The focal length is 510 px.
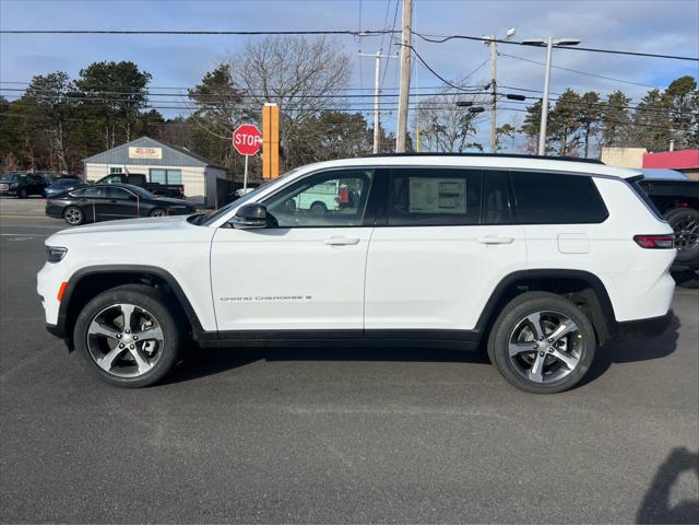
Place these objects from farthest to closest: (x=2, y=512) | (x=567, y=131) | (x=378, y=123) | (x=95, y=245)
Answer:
(x=567, y=131)
(x=378, y=123)
(x=95, y=245)
(x=2, y=512)

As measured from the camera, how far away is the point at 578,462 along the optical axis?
3111mm

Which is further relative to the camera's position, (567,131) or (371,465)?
(567,131)

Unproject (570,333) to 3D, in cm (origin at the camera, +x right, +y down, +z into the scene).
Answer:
(174, 56, 402)

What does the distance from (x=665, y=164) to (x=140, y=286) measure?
30.3m

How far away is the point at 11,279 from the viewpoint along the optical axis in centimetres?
816

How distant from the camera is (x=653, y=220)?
13.2 ft

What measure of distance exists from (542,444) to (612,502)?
0.61m

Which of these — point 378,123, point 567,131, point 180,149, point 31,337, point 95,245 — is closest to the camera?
point 95,245

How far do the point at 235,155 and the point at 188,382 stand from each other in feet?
166

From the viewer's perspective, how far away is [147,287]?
3.97m

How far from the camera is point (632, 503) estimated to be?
8.89 feet

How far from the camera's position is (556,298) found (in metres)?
4.00

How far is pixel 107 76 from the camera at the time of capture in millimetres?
66812

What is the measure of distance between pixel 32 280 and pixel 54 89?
2680 inches

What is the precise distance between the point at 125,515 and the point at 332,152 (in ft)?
136

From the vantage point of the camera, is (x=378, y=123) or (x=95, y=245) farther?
(x=378, y=123)

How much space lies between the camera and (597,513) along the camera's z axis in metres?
2.62

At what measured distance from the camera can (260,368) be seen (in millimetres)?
4539

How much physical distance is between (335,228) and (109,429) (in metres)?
2.09

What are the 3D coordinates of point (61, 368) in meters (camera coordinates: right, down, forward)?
(-2.52, 0.92, 4.46)

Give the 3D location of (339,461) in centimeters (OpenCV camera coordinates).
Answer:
(-6, 120, 308)

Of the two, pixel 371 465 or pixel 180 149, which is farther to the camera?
pixel 180 149
